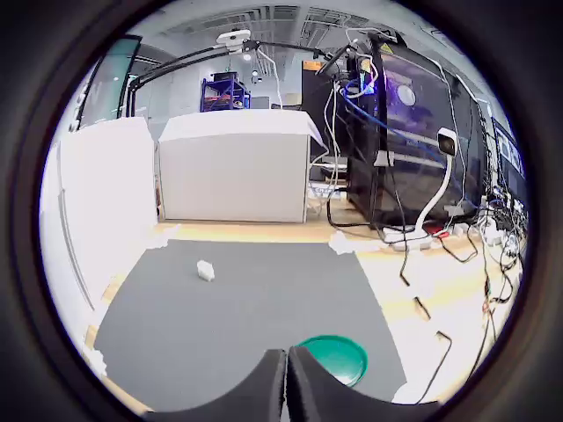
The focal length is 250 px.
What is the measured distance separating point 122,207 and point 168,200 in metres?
0.17

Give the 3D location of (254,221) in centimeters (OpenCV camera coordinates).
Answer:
(-6.4, 0.9, 55.2)

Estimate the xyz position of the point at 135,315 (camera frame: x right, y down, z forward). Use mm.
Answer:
(-205, 134, 245)

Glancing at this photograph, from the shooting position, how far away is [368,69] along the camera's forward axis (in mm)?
412

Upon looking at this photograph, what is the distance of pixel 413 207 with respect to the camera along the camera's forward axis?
510mm

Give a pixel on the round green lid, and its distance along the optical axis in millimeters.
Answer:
[336,357], 215 millimeters

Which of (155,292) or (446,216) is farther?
(446,216)

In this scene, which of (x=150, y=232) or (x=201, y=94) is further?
(x=201, y=94)

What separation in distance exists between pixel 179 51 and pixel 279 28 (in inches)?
75.25

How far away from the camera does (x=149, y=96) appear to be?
10.050 ft

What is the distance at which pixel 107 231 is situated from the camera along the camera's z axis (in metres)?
0.30

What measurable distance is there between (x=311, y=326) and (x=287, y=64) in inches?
210.39

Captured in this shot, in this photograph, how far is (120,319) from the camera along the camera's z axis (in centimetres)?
22.4

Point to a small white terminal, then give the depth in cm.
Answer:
(204, 272), 34.1 cm

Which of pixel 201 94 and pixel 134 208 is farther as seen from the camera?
pixel 201 94

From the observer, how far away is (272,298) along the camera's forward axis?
318 millimetres

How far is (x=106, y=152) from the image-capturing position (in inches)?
10.97

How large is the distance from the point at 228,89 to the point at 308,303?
432.8 centimetres

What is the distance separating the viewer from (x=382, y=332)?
0.25m
